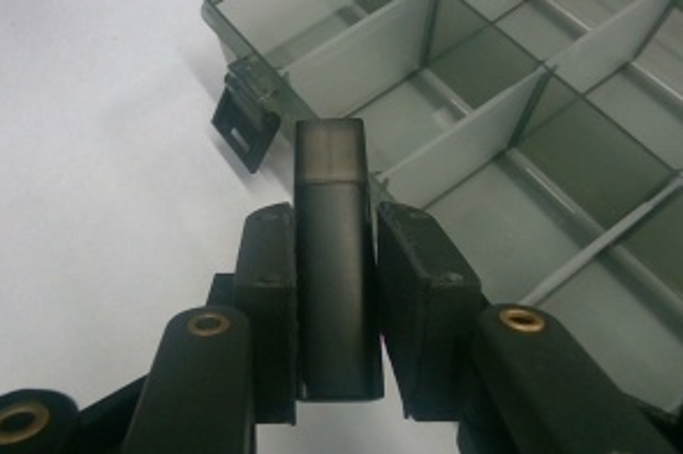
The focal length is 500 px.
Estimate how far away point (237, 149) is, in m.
0.186
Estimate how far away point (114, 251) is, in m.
0.183
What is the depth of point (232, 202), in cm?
18.6
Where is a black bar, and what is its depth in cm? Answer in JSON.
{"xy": [339, 362], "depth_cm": 9.2}
